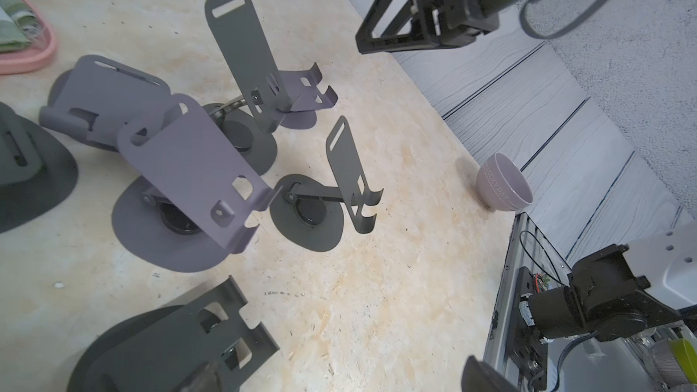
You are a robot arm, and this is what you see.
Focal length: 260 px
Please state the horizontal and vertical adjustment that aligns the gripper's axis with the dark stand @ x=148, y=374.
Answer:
10 cm to the left and 4 cm down
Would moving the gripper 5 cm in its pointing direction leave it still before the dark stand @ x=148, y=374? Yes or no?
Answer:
No
